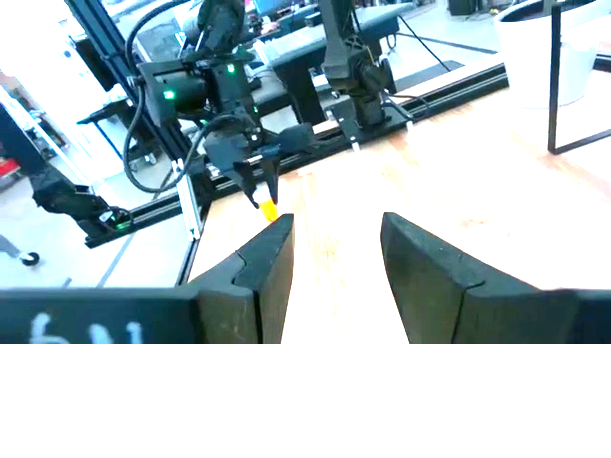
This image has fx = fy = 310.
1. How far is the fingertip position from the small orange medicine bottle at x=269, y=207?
roughly 35.6 cm
